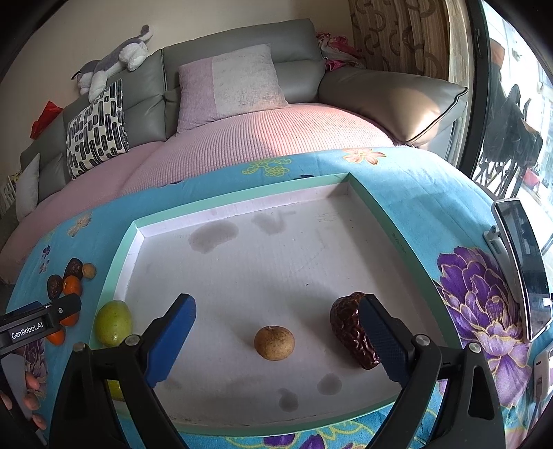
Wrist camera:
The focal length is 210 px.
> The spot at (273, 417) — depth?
10.5 cm
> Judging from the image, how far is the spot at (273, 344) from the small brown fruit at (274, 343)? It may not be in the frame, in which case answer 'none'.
0.1 cm
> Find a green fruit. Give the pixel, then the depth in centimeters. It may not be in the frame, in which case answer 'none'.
(113, 323), 13.4 cm
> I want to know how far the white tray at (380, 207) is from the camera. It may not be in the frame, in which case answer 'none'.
19.2 cm
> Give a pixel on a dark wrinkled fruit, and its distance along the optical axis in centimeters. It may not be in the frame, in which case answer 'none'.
(353, 328), 11.9 cm
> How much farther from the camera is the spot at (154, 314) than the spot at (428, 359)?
12.0 cm
